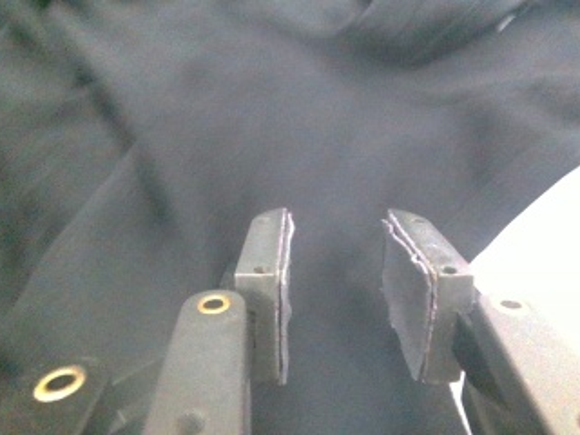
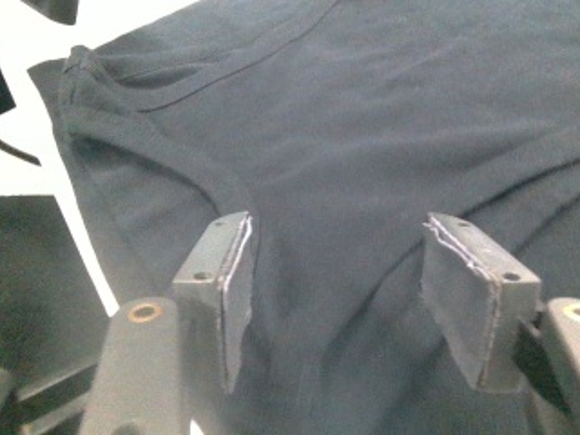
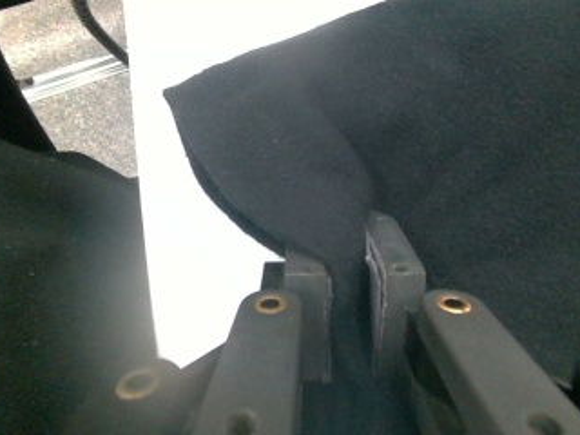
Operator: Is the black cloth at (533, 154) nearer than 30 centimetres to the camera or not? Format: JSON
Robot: {"result": true}
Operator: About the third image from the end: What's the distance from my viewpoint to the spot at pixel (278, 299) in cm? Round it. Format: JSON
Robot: {"result_cm": 8}
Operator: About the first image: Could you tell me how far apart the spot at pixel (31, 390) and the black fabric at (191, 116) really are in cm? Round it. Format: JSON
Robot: {"result_cm": 16}
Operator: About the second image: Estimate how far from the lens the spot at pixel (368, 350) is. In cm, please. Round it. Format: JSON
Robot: {"result_cm": 13}
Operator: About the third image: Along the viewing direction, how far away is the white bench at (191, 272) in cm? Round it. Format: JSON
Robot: {"result_cm": 11}
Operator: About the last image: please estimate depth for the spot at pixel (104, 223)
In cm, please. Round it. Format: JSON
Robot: {"result_cm": 22}
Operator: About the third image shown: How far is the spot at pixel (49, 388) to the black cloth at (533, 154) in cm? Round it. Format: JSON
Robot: {"result_cm": 20}
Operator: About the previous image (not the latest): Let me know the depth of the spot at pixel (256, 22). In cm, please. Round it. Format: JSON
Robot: {"result_cm": 29}
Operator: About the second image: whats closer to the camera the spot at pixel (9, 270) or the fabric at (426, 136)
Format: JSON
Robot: {"result": "fabric at (426, 136)"}
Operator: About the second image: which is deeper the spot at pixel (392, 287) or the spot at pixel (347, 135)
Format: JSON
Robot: {"result": "spot at pixel (347, 135)"}
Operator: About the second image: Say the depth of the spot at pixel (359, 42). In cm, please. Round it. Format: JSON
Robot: {"result_cm": 26}
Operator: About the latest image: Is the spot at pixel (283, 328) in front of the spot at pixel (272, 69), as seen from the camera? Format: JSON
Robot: {"result": true}
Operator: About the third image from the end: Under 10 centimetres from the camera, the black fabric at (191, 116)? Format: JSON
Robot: {"result": false}
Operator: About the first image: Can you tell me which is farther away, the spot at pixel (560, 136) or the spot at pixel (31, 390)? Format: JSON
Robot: {"result": "spot at pixel (560, 136)"}
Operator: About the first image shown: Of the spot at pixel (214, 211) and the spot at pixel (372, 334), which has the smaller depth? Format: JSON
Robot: {"result": "spot at pixel (372, 334)"}
